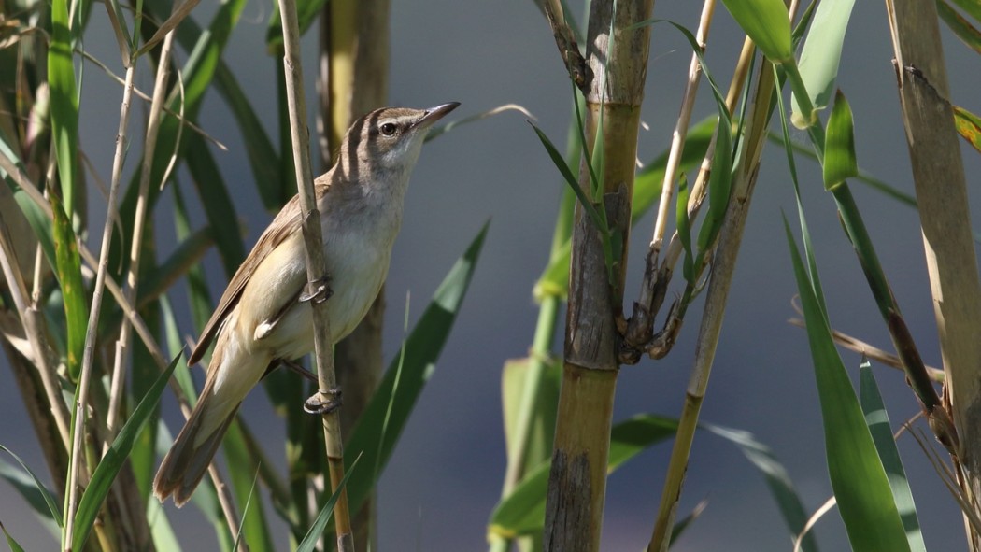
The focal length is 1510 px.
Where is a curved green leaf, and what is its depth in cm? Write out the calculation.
Position in the image: (407, 377)
Edge pixels: (348, 503), (486, 224)
Span in pixels = √((486 − 348)² + (503 − 224)²) = 311 px
Physical span ≈ 11.5 cm
Depth = focal length × physical span ÷ span in pixels = 1510 × 11.5 ÷ 311 = 55.8 cm
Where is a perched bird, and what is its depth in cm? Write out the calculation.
Position in the image: (282, 279)
Edge pixels: (153, 491), (450, 103)
Span in pixels = √((450 − 153)² + (491 − 103)²) = 489 px
Physical span ≈ 18.8 cm
Depth = focal length × physical span ÷ span in pixels = 1510 × 18.8 ÷ 489 = 58.1 cm
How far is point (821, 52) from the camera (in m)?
0.409
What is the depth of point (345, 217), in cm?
57.7
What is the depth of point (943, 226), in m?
0.424
